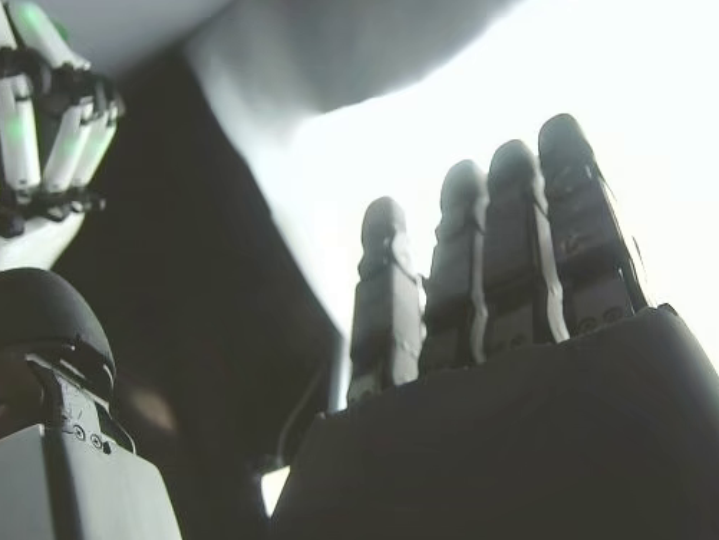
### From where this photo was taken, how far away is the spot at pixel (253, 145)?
Its depth is about 21.7in.

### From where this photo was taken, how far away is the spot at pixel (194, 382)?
Its depth is about 31.4in.

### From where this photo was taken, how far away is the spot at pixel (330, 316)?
Its depth is about 25.8in.

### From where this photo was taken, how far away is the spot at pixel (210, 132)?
Its depth is about 23.1in.

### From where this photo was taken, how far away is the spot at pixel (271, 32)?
Its depth is about 17.0in.

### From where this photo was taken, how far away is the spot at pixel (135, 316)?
Its depth is about 31.5in.

